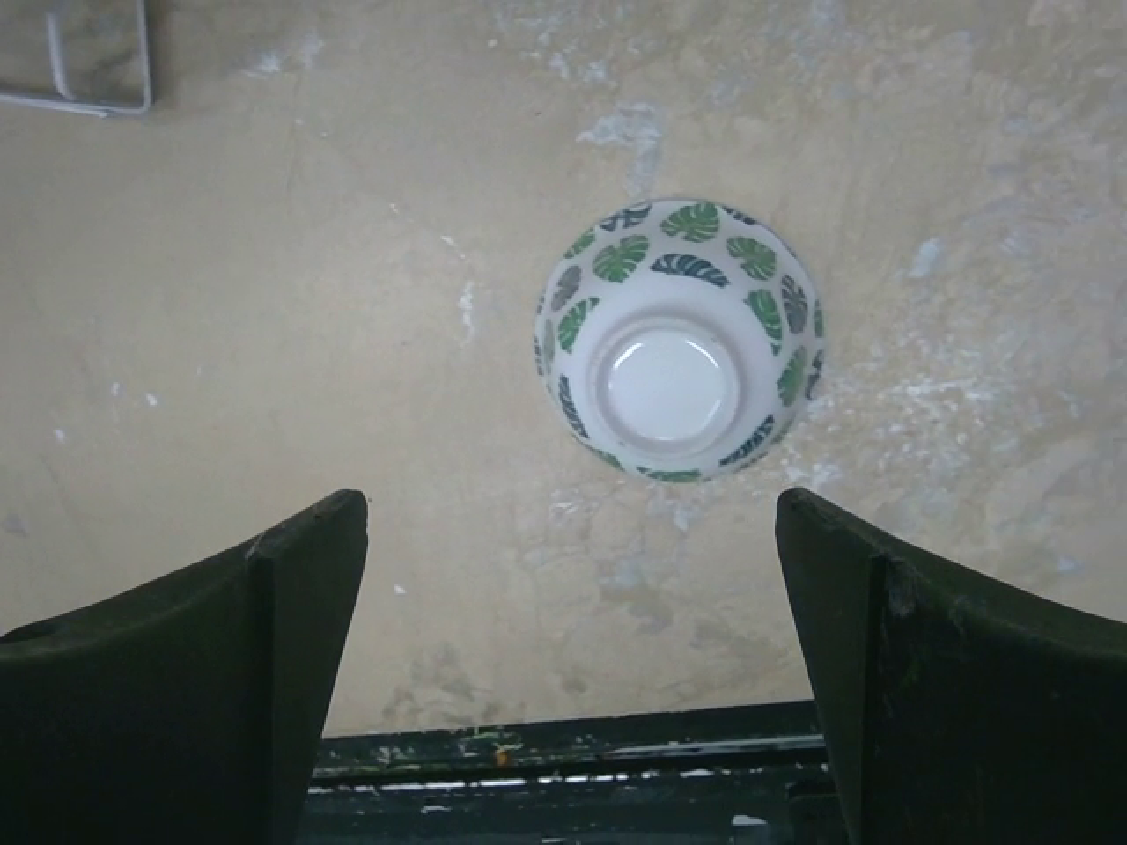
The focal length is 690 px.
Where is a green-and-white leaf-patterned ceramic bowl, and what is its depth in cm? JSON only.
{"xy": [678, 344], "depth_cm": 24.2}
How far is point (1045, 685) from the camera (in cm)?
6.5
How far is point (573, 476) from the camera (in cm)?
32.9
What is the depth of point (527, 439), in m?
0.326
